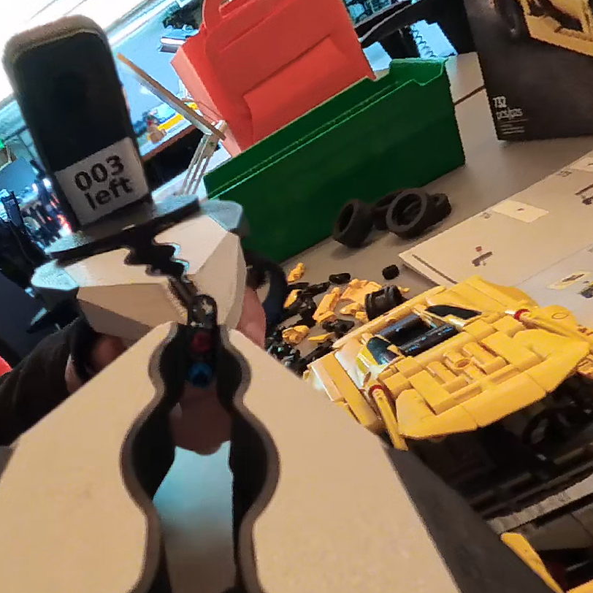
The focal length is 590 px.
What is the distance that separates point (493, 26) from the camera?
616 mm

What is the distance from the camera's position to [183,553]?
313mm

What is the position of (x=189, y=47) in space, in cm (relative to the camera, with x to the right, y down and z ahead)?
(-21.0, -43.9, 115.5)

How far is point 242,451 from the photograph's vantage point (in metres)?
0.10

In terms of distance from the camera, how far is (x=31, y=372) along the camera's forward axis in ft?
1.16

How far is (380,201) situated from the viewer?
0.63m

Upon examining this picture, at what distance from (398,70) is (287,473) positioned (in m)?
0.79

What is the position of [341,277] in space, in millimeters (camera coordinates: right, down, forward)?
(35, -10, 548)

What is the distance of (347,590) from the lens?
0.225ft

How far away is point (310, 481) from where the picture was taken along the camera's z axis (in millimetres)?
86

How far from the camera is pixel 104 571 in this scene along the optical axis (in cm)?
6.6

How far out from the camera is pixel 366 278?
536 mm

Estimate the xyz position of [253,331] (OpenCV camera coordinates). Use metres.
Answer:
(-0.018, 0.016, 0.224)
